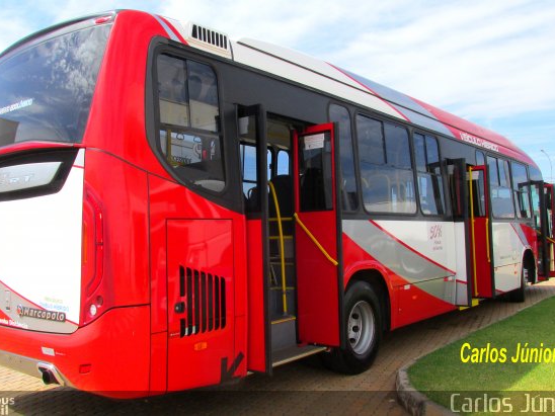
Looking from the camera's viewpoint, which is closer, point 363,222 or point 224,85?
point 224,85

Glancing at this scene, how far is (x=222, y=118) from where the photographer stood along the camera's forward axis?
426 centimetres

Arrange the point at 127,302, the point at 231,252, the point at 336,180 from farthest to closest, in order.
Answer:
1. the point at 336,180
2. the point at 231,252
3. the point at 127,302

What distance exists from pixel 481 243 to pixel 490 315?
1.80m

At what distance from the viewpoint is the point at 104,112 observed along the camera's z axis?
3.47 m

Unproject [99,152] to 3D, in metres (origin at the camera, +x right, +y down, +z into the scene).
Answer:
(-1.20, -0.37, 3.41)

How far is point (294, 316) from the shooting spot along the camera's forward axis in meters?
5.22

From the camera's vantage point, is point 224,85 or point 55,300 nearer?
point 55,300

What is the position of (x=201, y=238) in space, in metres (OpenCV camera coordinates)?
(-0.59, 0.23, 3.91)

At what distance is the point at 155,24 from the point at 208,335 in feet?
7.88

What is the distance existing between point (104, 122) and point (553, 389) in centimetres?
442

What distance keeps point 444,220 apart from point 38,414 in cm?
597

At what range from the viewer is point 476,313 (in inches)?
384

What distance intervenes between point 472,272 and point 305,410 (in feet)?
15.8

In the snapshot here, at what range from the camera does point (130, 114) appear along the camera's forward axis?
11.6 ft

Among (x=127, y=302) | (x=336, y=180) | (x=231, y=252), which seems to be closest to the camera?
(x=127, y=302)

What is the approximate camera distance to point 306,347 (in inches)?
205

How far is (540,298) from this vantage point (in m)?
11.5

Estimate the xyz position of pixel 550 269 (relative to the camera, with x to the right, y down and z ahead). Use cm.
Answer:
(630, 143, 1194)

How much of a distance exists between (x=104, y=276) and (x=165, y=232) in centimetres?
53

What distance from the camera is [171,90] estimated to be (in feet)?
12.8

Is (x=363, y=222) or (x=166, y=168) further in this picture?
(x=363, y=222)

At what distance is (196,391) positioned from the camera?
515cm
